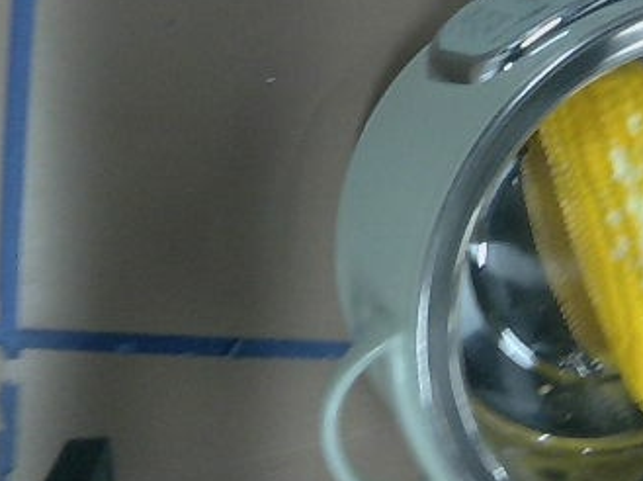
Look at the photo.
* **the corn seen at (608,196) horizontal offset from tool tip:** Right 4 inches.
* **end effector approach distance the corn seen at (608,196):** 8 inches.
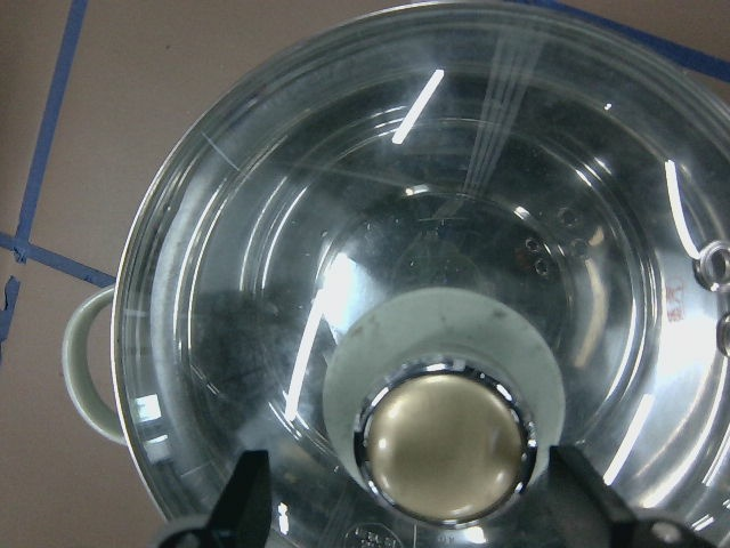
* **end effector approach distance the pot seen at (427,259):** 3 inches.
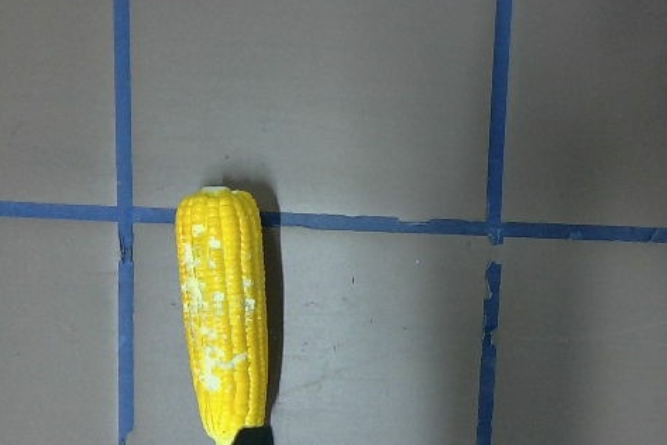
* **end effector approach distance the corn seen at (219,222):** 9 inches.
